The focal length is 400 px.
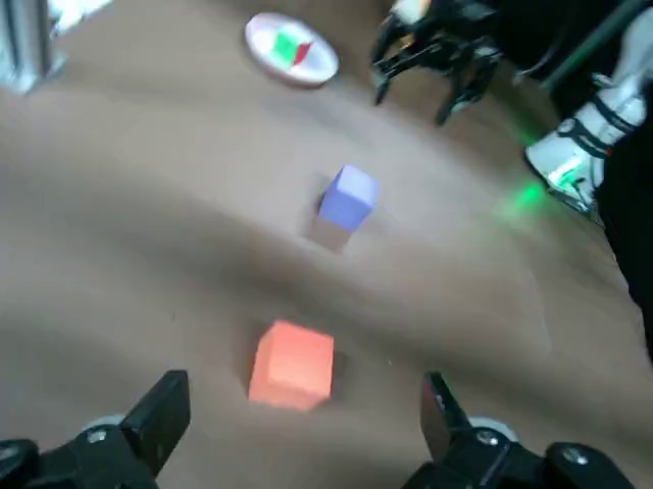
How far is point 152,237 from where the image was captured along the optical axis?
0.438 meters

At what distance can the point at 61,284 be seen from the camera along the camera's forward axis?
370 millimetres

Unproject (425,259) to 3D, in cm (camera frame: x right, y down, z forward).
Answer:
(15.7, 1.5, 63.6)

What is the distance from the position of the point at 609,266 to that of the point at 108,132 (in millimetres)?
1060

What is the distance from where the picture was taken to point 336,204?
551 mm

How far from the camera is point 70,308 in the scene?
363 mm

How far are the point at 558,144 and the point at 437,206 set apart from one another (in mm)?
476

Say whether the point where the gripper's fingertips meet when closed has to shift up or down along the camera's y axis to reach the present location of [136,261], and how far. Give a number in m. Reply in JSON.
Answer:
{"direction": "up", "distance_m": 0.039}

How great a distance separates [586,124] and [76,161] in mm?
1031

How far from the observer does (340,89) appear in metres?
0.797

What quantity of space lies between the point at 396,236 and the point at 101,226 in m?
0.410

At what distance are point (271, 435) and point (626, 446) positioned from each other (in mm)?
584

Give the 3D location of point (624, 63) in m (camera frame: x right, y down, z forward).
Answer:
(0.653, -0.411, 0.865)

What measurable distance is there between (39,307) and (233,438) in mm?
212

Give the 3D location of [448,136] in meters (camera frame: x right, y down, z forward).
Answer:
(0.277, -0.264, 0.910)

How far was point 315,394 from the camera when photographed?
0.368 meters

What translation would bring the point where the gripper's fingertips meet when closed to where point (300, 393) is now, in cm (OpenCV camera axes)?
(-1.8, 8.5, 21.6)

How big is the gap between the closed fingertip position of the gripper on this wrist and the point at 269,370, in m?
0.214

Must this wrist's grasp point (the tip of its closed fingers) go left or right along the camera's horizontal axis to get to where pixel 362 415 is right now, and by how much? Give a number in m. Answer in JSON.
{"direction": "right", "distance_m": 0.047}

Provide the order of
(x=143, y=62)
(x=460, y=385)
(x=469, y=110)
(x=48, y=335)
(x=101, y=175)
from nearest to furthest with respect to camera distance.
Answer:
(x=48, y=335), (x=101, y=175), (x=460, y=385), (x=143, y=62), (x=469, y=110)

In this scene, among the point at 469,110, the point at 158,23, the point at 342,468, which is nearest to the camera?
the point at 342,468

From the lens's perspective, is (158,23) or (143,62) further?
(158,23)

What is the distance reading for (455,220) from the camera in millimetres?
736

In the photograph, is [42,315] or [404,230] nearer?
[42,315]

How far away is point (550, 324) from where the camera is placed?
697mm

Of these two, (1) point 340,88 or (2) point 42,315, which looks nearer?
(2) point 42,315

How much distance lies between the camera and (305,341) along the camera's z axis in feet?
1.269
